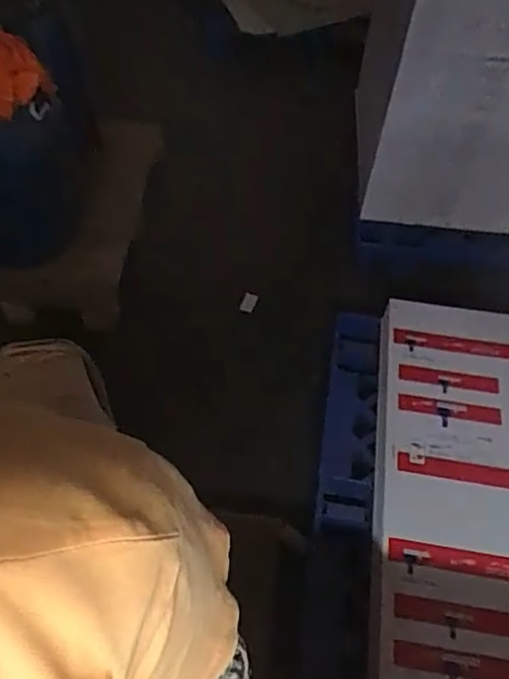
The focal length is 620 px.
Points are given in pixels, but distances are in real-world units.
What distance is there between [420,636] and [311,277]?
48.99 inches

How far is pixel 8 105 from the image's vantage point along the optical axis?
129.2cm

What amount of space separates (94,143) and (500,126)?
1.00 metres

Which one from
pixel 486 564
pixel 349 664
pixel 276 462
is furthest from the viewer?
pixel 276 462

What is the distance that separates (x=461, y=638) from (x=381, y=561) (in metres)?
0.20

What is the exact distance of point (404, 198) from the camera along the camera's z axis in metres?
1.78

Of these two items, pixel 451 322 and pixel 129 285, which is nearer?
pixel 451 322

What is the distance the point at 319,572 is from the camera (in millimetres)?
1299

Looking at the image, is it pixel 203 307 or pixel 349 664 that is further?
pixel 203 307

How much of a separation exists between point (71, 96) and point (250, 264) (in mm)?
798

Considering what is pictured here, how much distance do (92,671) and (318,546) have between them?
1189 millimetres

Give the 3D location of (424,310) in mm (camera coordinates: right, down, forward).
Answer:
(426, -71, 1585)

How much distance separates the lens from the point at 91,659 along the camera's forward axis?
0.700 ft

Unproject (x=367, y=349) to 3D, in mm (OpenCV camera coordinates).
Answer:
(280, 27, 1559)

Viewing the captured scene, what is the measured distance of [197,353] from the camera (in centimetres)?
179.3

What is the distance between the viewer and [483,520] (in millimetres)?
1297

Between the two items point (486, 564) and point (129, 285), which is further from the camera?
point (129, 285)

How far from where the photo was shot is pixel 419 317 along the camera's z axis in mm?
1577

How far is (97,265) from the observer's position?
5.496 feet

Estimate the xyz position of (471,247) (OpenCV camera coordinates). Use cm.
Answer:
(64.0, -26.9, 188.5)

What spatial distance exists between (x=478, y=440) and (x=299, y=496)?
0.43 metres

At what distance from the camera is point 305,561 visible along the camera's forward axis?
52.04 inches

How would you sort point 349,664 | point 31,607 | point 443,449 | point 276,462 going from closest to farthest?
1. point 31,607
2. point 349,664
3. point 443,449
4. point 276,462
